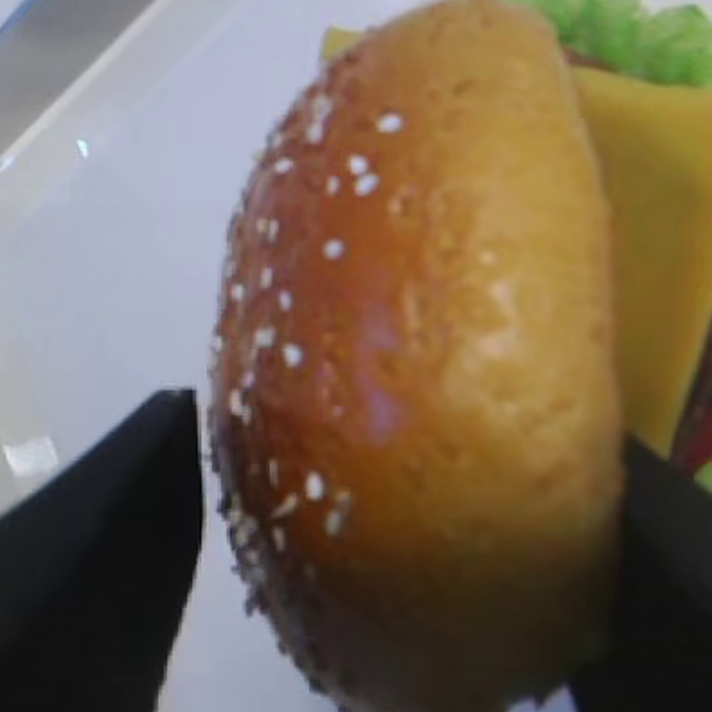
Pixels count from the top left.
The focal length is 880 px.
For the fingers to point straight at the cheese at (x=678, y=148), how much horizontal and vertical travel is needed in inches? 1.9 inches right and 1.6 inches up, then it's aligned.
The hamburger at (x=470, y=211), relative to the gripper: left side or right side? Right, judging by the image.
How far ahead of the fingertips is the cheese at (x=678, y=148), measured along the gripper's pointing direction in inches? Looks like 1.2 inches.
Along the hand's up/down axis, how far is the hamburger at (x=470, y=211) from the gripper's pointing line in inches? Shift 1.8 inches up to line up.
